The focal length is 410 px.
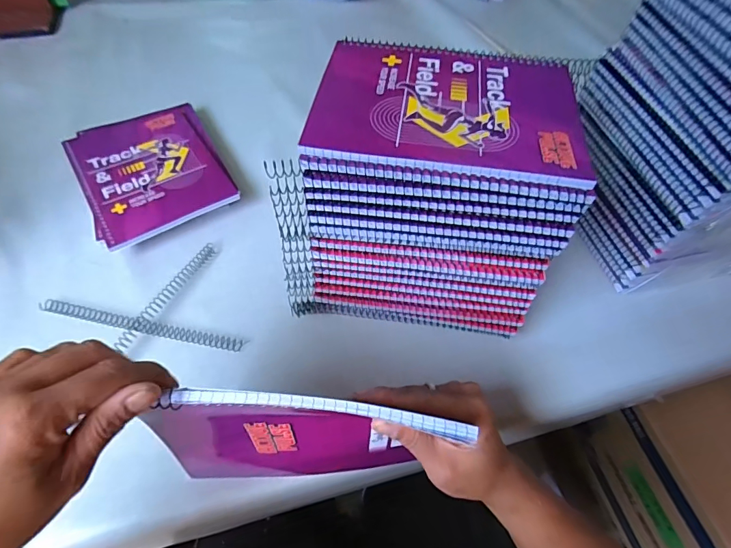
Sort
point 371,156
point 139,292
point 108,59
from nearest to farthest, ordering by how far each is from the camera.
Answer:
point 371,156 → point 139,292 → point 108,59

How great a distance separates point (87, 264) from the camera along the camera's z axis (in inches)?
17.74

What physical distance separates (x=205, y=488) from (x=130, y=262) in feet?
0.83

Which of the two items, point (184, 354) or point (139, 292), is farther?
point (139, 292)

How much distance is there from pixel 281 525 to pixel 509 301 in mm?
347

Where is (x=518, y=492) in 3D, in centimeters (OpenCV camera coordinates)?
(10.5, 15.0, 28.4)

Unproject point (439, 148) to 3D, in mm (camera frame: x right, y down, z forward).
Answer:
(51, -85, 283)

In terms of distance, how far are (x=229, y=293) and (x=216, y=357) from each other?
74 mm

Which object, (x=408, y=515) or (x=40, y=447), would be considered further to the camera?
(x=408, y=515)

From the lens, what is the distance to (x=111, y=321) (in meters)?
0.41

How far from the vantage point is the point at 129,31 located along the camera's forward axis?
731 mm

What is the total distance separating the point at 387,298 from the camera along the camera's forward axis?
1.260 feet

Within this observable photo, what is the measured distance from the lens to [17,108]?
1.973ft

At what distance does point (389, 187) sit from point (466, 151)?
2.28 inches

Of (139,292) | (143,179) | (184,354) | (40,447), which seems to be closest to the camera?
(40,447)

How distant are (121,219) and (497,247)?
0.40 m

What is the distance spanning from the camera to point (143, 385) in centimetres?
21.1

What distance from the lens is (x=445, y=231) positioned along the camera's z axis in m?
0.31

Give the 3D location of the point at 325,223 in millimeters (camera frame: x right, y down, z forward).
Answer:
(-30, -39, 315)

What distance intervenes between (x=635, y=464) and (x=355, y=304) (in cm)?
70.8

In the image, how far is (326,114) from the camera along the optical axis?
11.75 inches

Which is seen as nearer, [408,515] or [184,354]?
[184,354]

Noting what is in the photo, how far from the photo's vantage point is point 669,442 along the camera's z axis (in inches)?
27.69
